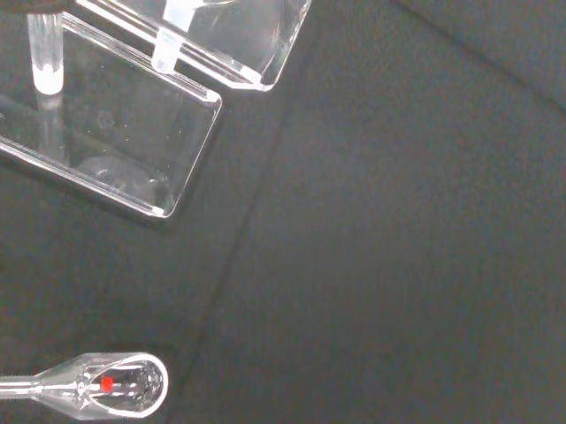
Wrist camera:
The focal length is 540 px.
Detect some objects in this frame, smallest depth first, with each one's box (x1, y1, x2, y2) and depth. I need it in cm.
clear plastic box: [78, 0, 311, 91]; 18.3 cm
clear glass funnel: [0, 353, 168, 420]; 29.7 cm
small red cube: [100, 376, 114, 393]; 31.4 cm
clear plastic box: [0, 13, 222, 218]; 35.0 cm

